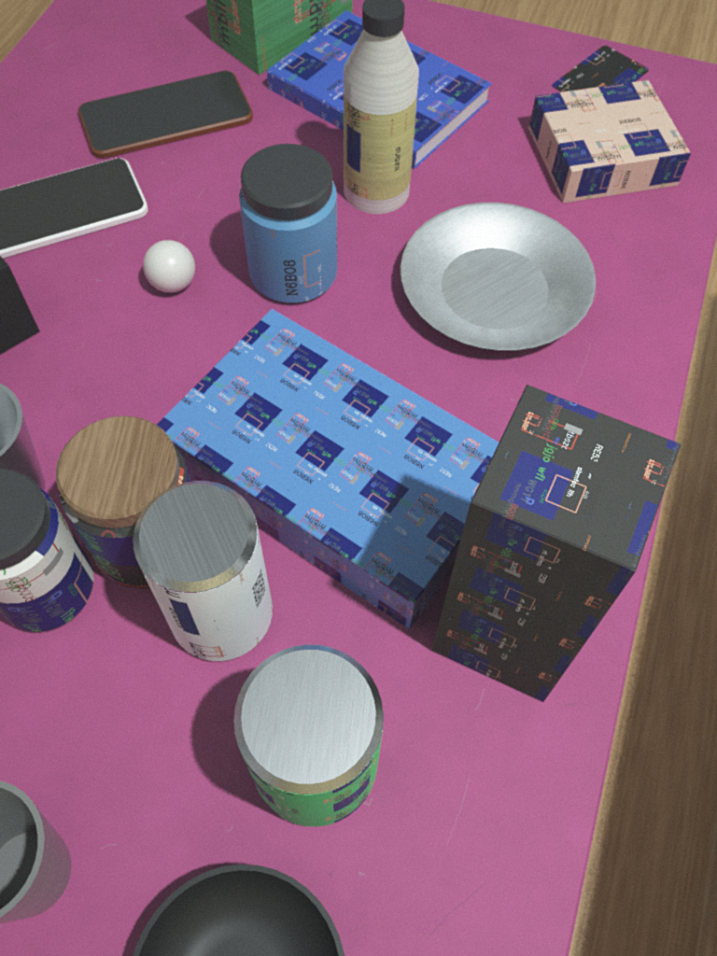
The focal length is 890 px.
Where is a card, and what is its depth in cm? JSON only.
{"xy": [601, 71], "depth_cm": 85.3}
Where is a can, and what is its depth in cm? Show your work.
Position in the image: (310, 733)
Edges: (234, 724), (380, 745)
Size in pixels = sqrt((380 - 234)^2 + (745 - 724)^2) = 148 px
True size: about 7.2 cm
Distance from the camera = focal length * true size / size in pixels = 890 * 7.2 / 148 = 43.3 cm
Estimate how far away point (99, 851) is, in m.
0.509
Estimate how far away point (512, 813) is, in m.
0.522
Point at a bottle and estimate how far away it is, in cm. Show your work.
Position in the image: (379, 111)
Edges: (344, 106), (415, 106)
Size in pixels = 415 - 344 = 71 px
True size: about 5.5 cm
Distance from the camera = focal length * true size / size in pixels = 890 * 5.5 / 71 = 68.9 cm
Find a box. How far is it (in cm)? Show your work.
Position in the image: (335, 461)
Edges: (276, 539), (386, 376)
Size in pixels = sqrt((386 - 276)^2 + (539 - 376)^2) = 197 px
True size: about 13.5 cm
Distance from the camera = focal length * true size / size in pixels = 890 * 13.5 / 197 = 61.0 cm
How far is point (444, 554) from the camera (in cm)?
55.0
